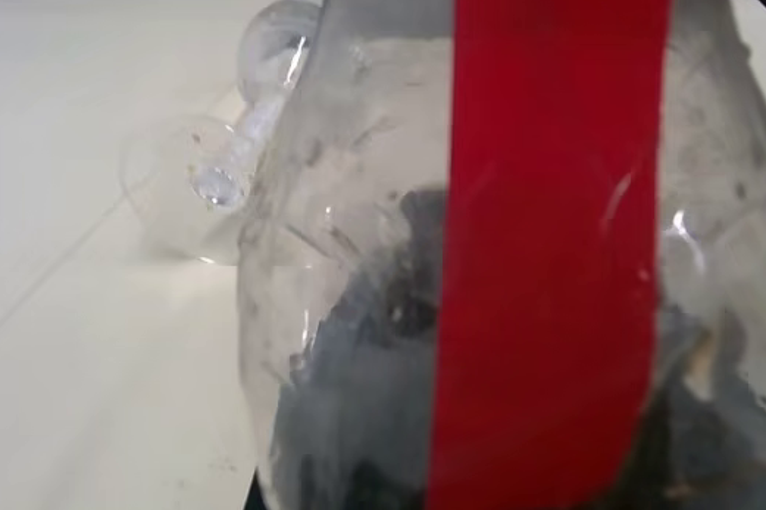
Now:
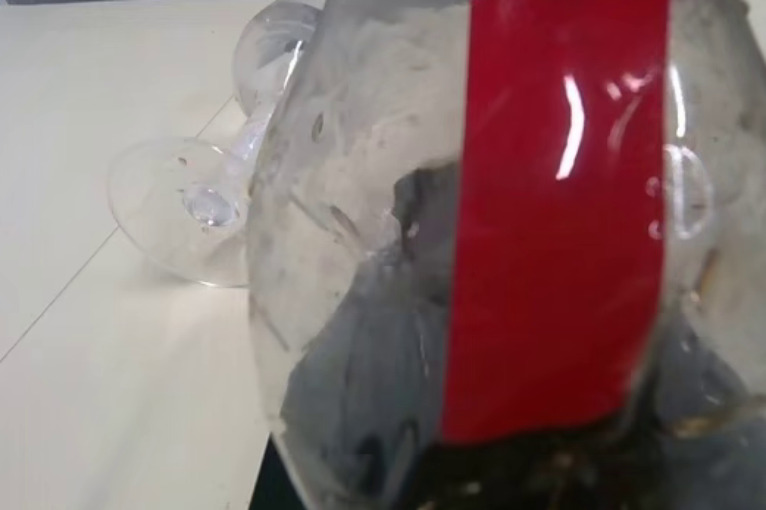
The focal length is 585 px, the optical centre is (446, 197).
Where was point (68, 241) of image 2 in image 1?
[67, 216]
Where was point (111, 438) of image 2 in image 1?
[114, 399]
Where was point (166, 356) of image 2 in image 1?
[167, 326]
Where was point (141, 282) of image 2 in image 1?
[141, 257]
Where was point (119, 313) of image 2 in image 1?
[120, 285]
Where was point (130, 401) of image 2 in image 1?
[132, 366]
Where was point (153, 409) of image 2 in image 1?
[155, 373]
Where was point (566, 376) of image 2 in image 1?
on the gripper
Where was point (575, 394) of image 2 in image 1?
on the gripper
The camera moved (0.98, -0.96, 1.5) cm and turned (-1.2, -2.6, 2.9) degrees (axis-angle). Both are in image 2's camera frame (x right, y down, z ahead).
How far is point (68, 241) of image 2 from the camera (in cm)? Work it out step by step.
Same point in image 1: (67, 216)
Lens distortion: small
Corrected for the turn = (67, 216) rotated by (1.2, 2.6, -2.9) degrees = (105, 221)
Disparity in x = 105 - 68 = 37 px
Pixels from centre = 105 - 446 = -341 px
Depth = (focal length × move right - pixels from centre × move ahead) / disparity = (585 × 0.98 - (-341) × 1.5) / 37 = (573.3 - (-511.5)) / 37 = 1084.8 / 37 = 29.3 cm
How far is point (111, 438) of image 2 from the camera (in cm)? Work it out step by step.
Same point in image 1: (114, 399)
Lens distortion: small
Corrected for the turn = (114, 399) rotated by (1.2, 2.6, -2.9) degrees = (160, 396)
Disparity in x = 160 - 111 = 49 px
Pixels from centre = 160 - 446 = -286 px
Depth = (focal length × move right - pixels from centre × move ahead) / disparity = (585 × 0.98 - (-286) × 1.5) / 49 = (573.3 - (-429)) / 49 = 1002.3 / 49 = 20.5 cm
